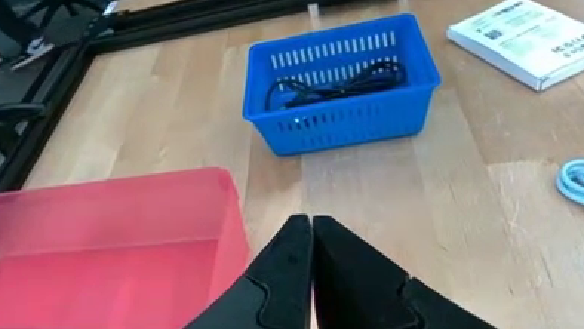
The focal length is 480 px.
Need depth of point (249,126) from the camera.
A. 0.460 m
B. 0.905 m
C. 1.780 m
A.
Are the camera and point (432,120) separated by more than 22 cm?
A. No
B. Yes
B.
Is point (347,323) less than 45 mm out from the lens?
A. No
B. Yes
A.
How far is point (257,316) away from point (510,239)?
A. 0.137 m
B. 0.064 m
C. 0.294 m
C.
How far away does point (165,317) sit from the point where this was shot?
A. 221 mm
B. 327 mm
B.
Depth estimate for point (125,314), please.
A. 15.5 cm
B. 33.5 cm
B.
